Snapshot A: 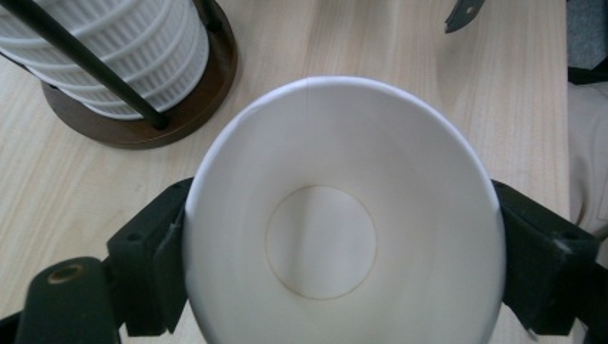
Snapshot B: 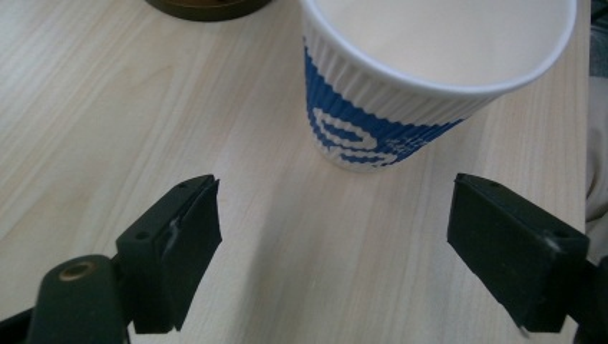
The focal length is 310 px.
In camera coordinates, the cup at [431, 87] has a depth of eight centimetres.
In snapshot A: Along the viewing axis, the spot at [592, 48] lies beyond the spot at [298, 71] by seventy-seven centimetres.
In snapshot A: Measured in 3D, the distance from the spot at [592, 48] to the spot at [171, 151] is one hundred twenty-nine centimetres.
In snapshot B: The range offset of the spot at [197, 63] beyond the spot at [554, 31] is nine centimetres.
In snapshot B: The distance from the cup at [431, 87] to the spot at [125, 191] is fourteen centimetres.
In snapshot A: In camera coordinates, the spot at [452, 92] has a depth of eighteen centimetres.
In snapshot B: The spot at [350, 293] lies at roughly fourteen centimetres from the camera.
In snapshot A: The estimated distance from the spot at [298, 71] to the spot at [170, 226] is fourteen centimetres.
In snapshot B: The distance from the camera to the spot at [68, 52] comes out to seventeen centimetres.
